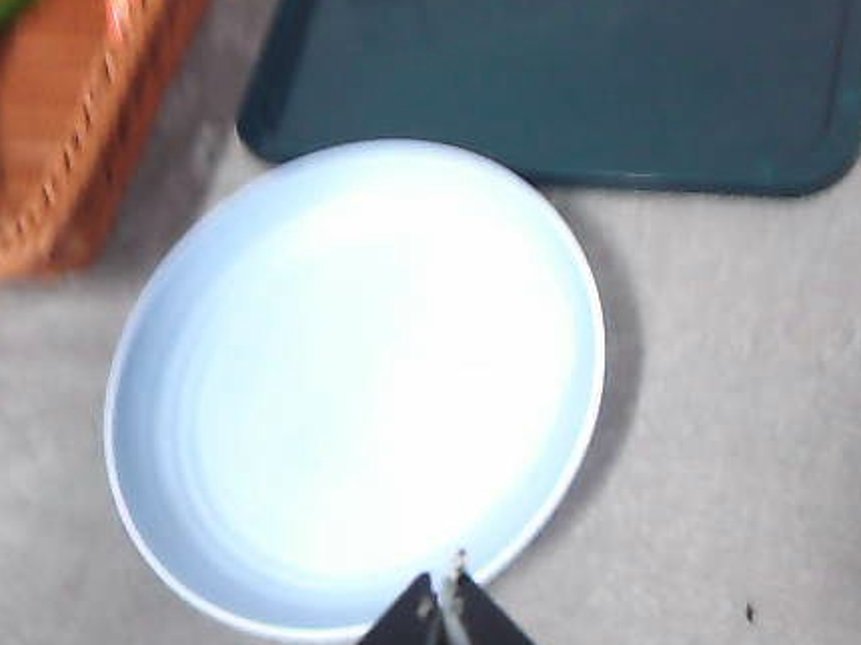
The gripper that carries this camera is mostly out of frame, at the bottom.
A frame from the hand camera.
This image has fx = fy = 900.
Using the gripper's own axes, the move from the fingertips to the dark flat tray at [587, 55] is 6.0 cm to the right, 7.8 cm up and 30.3 cm forward.
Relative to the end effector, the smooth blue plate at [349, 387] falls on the left.
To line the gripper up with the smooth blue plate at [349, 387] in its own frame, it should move 3.8 cm to the left and 4.6 cm down.
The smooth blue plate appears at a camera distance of 36.2 cm.
